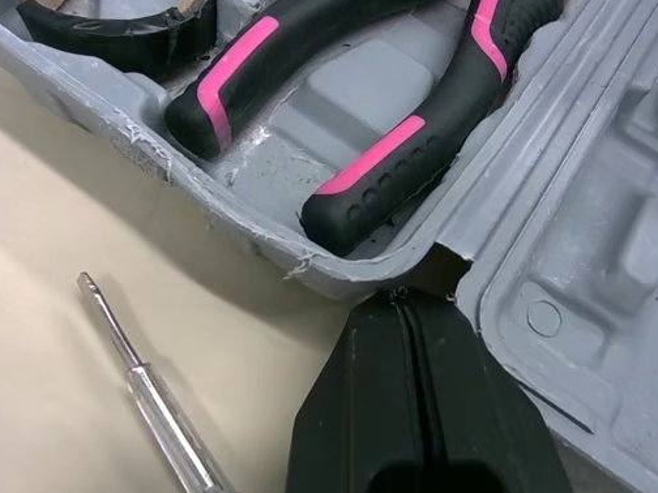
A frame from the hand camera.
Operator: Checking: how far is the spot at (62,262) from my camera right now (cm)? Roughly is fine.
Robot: Maybe 11 centimetres.
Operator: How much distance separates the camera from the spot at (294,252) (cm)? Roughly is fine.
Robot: Around 8 centimetres.
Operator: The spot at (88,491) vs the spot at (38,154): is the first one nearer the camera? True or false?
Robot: true
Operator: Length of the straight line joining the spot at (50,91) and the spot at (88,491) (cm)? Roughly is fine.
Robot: ~7 centimetres
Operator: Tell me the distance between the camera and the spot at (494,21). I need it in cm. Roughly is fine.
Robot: Somewhere near 11 centimetres.
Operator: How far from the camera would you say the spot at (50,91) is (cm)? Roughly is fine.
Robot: Maybe 10 centimetres.
